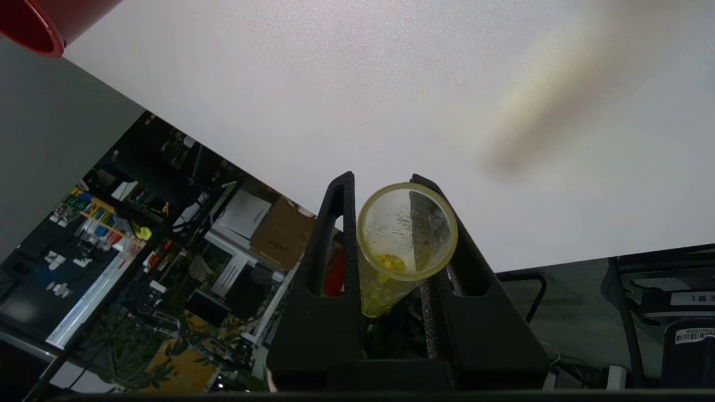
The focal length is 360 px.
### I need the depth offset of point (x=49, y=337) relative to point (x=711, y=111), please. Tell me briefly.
Subtracting the depth of point (x=711, y=111) from that of point (x=49, y=337) gives 2989 mm.

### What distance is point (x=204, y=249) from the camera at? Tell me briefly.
Point (x=204, y=249) sits 2702 mm from the camera.

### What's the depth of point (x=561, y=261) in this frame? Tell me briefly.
Point (x=561, y=261) is at a depth of 290 mm.

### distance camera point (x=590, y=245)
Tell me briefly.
Point (x=590, y=245) sits 255 mm from the camera.

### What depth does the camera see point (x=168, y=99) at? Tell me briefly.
Along the camera's viewing axis, point (x=168, y=99) is 390 mm out.

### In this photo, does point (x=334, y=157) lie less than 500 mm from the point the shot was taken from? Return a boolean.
true

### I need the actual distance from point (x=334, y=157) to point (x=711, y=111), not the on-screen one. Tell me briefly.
In the real scene, point (x=334, y=157) and point (x=711, y=111) are separated by 242 mm, point to point.

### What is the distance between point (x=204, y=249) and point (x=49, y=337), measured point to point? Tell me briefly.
From point (x=204, y=249) to point (x=49, y=337) it is 1810 mm.

